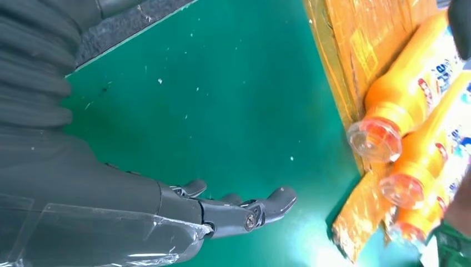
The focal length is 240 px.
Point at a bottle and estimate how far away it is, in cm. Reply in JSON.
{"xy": [404, 94], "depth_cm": 30.9}
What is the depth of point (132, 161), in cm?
18.4
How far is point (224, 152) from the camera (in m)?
0.231
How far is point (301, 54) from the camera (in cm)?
26.8
